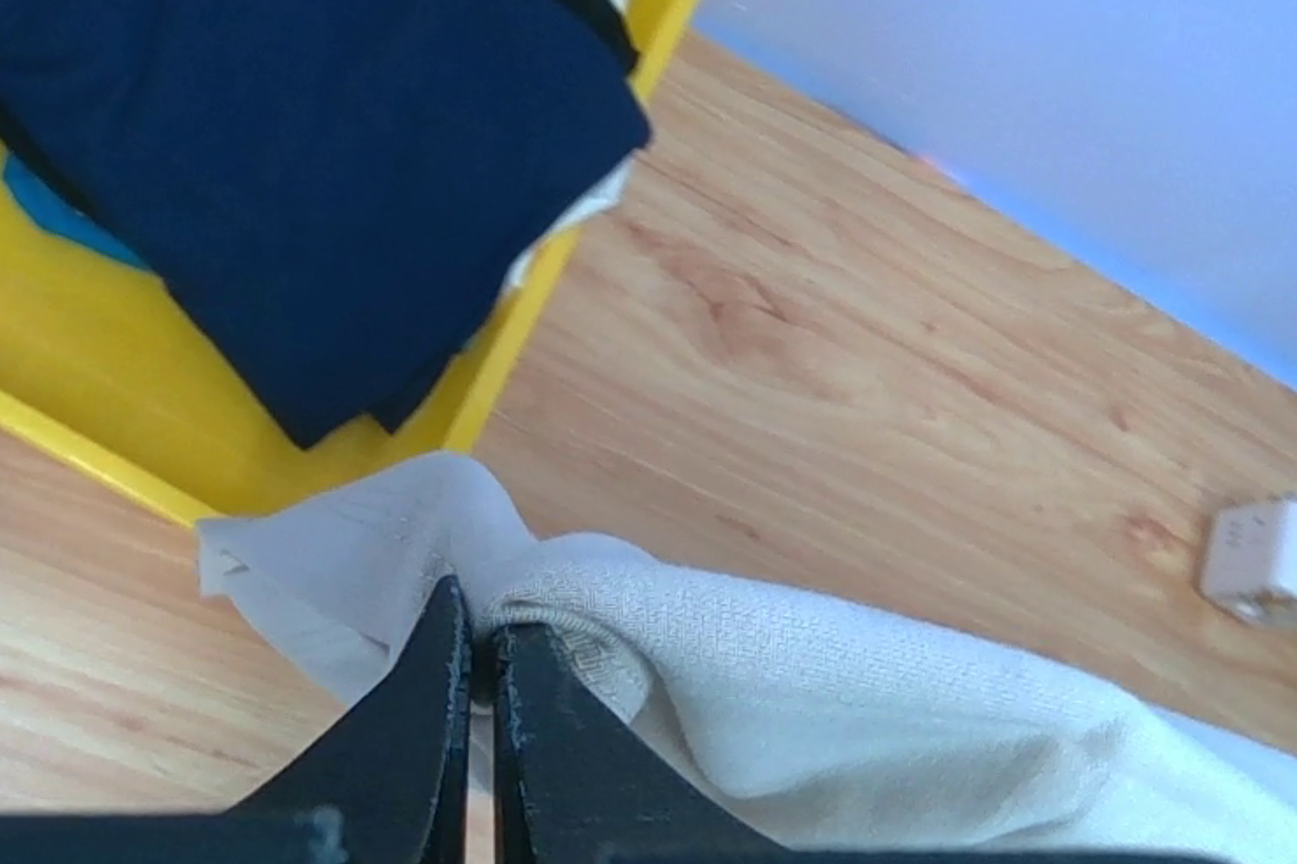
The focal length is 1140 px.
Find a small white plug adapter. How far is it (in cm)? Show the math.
Pixel: (1275, 559)
Endpoints: (1272, 624), (1282, 498)
Span in the image = √((1282 - 1272)² + (624 - 498)²) = 126 px
Actual span ≈ 7.7 cm
Distance = focal length × actual span / span in the image = 1140 × 7.7 / 126 = 69.7 cm
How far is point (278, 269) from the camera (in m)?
0.459
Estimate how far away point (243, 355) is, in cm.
46.8
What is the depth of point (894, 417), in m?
0.643
